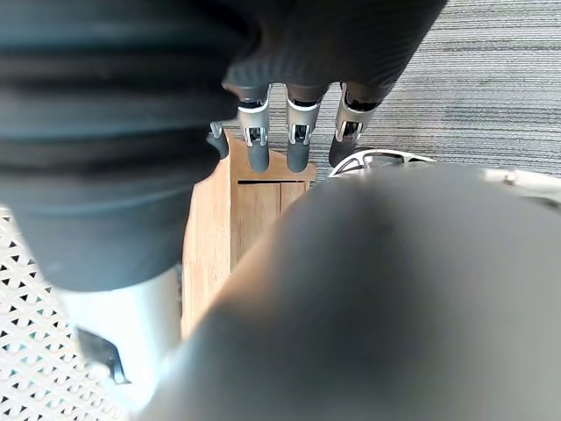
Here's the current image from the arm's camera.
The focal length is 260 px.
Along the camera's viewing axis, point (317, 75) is 7.3 centimeters out.
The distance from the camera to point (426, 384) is 6.2 centimeters.
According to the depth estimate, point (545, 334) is 7.2 centimeters from the camera.
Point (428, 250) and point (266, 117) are 9.7 centimeters apart.
